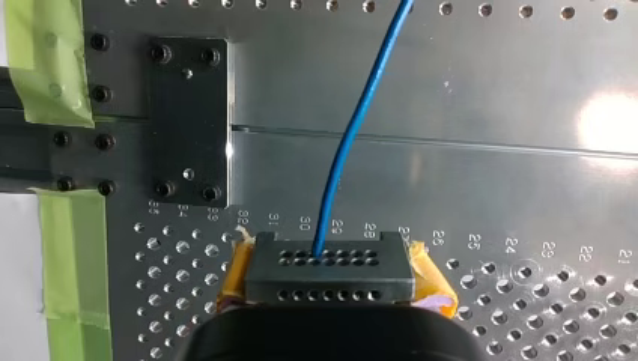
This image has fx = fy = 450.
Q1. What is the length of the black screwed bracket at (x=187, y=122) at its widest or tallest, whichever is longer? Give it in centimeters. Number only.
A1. 9.7

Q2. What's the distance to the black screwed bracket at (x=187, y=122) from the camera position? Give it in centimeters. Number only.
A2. 27.3

